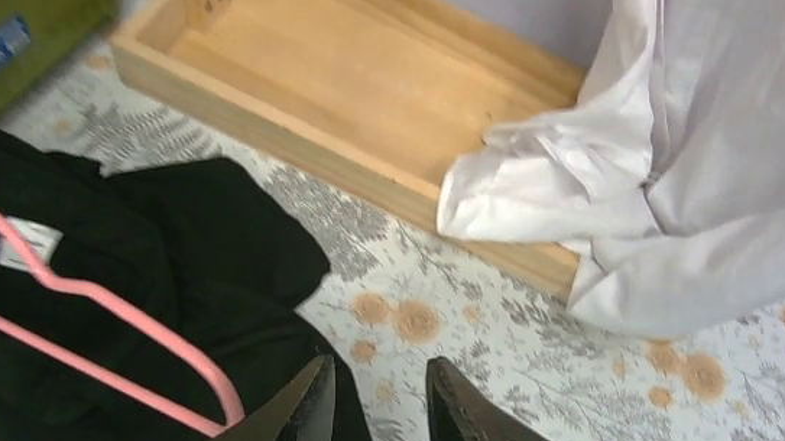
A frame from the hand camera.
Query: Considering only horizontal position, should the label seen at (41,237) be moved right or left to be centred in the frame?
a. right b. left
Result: a
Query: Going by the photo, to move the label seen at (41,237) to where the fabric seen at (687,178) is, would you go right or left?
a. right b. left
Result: a
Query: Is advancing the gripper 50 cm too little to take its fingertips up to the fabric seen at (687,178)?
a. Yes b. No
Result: b
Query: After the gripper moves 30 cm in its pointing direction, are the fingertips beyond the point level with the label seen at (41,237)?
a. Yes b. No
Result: a
